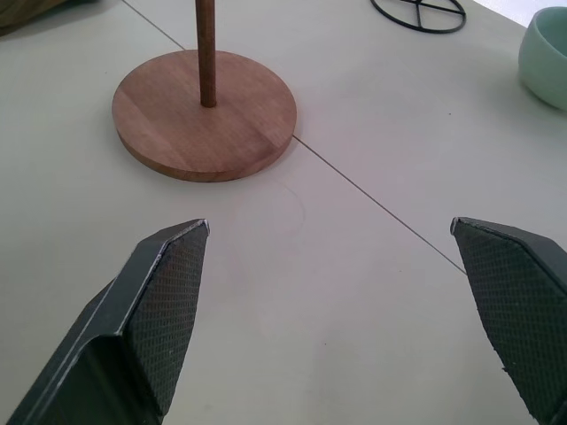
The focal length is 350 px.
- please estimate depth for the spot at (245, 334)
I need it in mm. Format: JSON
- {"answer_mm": 179}
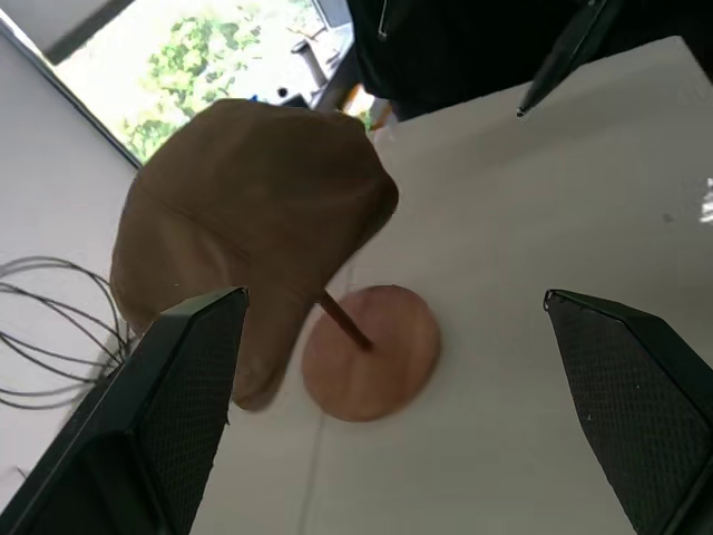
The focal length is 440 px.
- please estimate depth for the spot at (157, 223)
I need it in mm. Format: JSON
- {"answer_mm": 239}
